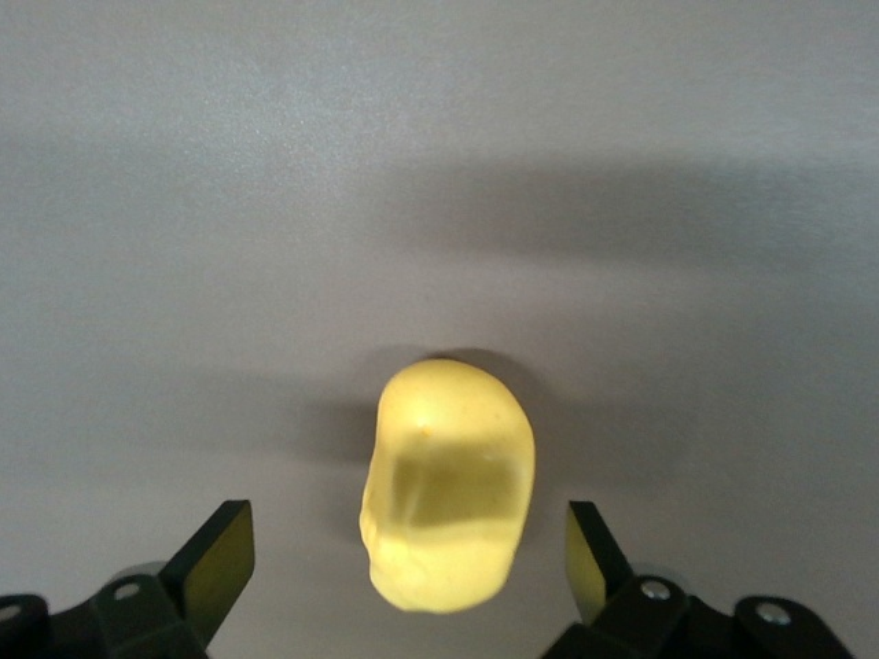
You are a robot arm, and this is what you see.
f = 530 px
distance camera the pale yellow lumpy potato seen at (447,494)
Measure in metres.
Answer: Somewhere near 0.159 m.
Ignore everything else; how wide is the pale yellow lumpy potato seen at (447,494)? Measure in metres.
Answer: About 0.051 m.
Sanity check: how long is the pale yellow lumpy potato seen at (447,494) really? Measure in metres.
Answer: 0.080 m, roughly.
